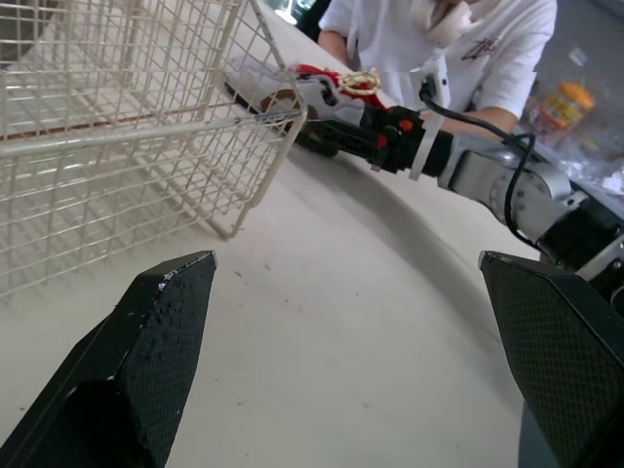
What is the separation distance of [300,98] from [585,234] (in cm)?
24.9

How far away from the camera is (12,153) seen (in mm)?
99

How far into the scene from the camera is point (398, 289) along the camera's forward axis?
30.2cm

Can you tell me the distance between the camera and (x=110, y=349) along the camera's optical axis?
0.193 feet

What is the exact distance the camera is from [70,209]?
0.21 meters

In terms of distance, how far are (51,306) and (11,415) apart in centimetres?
4.7

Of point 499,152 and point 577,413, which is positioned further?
point 499,152

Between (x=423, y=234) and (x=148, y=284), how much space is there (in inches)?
13.39

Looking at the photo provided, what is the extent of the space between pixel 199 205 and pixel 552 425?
0.22m

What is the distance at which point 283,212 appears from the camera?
0.971 feet

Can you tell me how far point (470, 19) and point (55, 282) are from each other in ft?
3.04

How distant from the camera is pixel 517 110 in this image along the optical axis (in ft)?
2.73

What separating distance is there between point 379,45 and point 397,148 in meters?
0.60

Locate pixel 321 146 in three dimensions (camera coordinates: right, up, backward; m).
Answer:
(0.006, 0.086, -0.381)

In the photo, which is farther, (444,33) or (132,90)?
(444,33)

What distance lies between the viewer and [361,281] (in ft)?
0.94

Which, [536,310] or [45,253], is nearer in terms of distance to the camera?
[536,310]

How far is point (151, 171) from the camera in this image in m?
0.25

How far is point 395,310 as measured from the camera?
0.924ft

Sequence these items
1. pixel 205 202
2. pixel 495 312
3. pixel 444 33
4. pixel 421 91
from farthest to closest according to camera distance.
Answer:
1. pixel 444 33
2. pixel 421 91
3. pixel 205 202
4. pixel 495 312

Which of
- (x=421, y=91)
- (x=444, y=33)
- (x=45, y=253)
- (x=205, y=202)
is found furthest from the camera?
(x=444, y=33)

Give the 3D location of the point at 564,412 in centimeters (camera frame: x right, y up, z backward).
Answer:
(4.5, -3.2, -6.8)

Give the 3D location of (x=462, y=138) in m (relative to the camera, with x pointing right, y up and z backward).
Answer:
(0.139, 0.089, -0.360)
